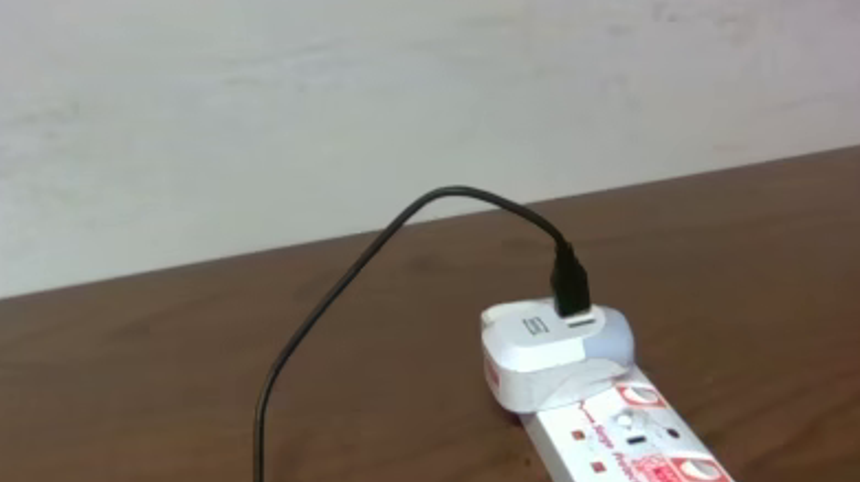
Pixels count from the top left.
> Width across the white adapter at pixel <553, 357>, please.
about 4.8 centimetres
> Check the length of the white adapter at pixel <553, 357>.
about 6.9 centimetres
